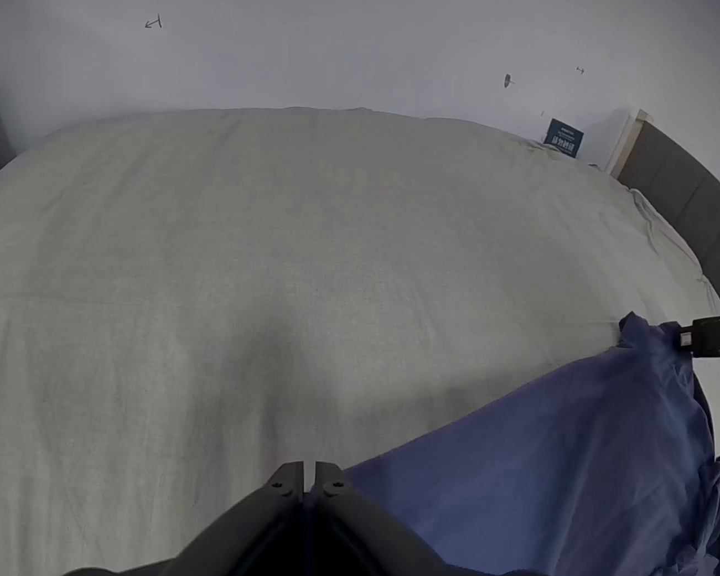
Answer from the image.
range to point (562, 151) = 96.0 cm
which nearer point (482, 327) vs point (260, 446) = point (260, 446)
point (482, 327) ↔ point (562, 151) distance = 108.7 cm
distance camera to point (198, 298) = 24.0 cm
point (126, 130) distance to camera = 52.8 cm
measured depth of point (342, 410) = 20.2 cm
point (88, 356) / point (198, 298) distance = 10.8 cm
